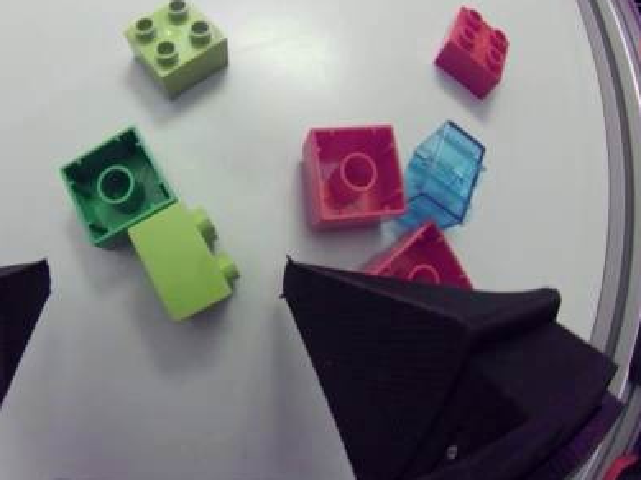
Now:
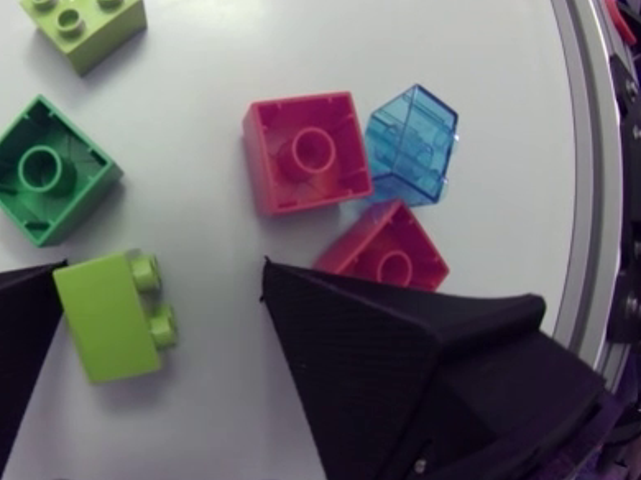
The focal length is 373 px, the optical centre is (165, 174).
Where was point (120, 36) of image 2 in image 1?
[206, 70]
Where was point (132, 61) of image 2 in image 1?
[214, 92]
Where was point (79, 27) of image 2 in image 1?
[174, 56]
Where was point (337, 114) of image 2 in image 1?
[382, 144]
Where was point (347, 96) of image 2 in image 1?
[389, 128]
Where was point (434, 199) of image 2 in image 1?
[460, 220]
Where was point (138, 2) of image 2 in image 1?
[223, 41]
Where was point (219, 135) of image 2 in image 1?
[282, 159]
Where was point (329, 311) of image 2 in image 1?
on the gripper
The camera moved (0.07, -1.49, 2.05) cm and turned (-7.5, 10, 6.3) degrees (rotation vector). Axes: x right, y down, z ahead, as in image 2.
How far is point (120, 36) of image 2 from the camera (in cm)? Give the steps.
Match in image 1: (206, 70)
Lens distortion: too large to triangulate
Depth by eye ≈ 12.2 cm
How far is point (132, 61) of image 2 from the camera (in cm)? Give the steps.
Match in image 1: (214, 92)
Lens distortion: small
With the camera's turn undone = (214, 92) rotated by (7.5, -10, -6.3) degrees = (137, 38)
Disparity in y = 38 − 61 = -23 px
Pixels from centre = 38 − 174 = -136 px
Depth = (focal length × move down − pixels from centre × move ahead) / disparity = (373 × (-1.49) − (-136) × 2.05) / (-23) = (-555.77 − (-278.8)) / (-23) = -276.97 / (-23) = 12.0 cm
